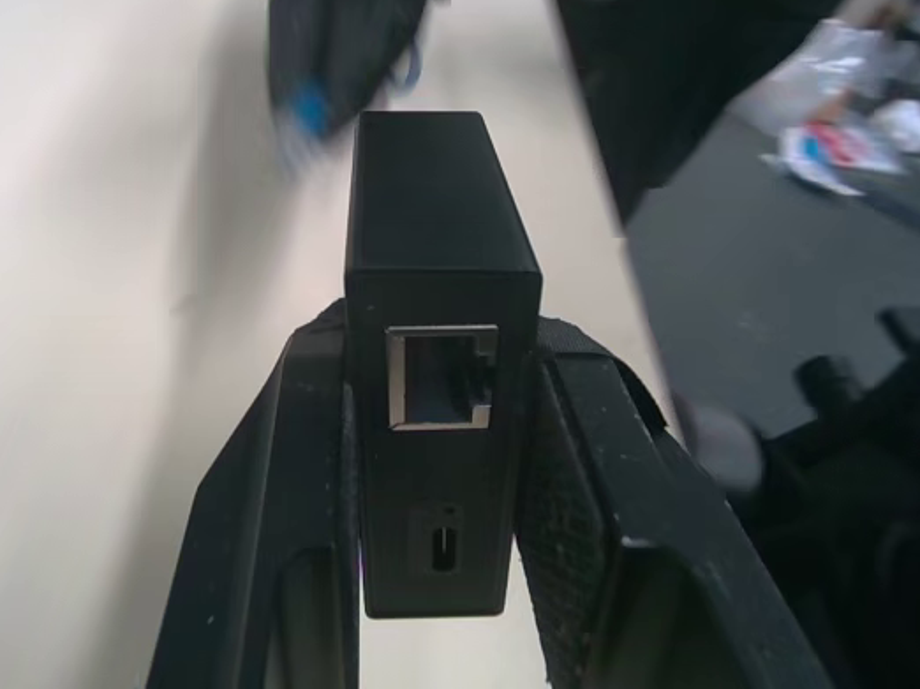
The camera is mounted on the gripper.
Can you tell how far the small black box at pixel (443,270) is from the camera (inches)?
Answer: 2.8 in
open gripper how much for the small black box at pixel (443,270) (inches)?
Answer: 0.7 in
If you measured the small black box at pixel (443,270) with a tape, what would you get along its longest side (inches)?
Answer: 2.9 in
